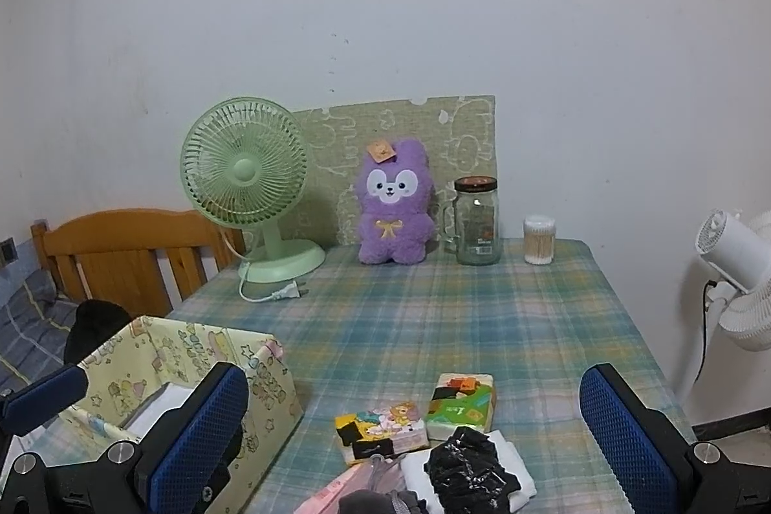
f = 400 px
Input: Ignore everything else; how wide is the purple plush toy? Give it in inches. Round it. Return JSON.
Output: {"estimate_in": 5}
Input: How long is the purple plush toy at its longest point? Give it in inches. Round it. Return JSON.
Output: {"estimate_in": 7}
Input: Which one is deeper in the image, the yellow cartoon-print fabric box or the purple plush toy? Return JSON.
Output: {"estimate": "purple plush toy"}
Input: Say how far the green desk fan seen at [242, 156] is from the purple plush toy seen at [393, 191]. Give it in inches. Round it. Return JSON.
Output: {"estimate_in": 10}
